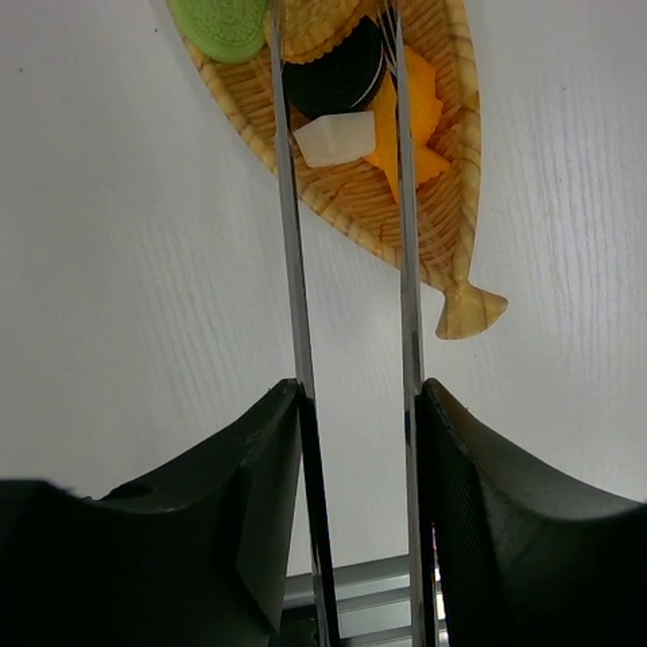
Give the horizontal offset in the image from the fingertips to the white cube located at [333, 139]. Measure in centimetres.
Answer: left by 1.1 centimetres
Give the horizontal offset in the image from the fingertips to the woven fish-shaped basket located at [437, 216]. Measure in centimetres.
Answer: right by 3.3 centimetres
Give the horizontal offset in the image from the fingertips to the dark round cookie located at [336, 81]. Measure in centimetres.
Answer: left by 1.0 centimetres
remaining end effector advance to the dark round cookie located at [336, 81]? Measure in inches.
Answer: 5.1 inches
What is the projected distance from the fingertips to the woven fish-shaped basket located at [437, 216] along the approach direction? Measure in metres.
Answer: 0.101 metres
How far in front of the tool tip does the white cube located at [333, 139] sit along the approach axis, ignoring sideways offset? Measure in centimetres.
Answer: 11.2 centimetres
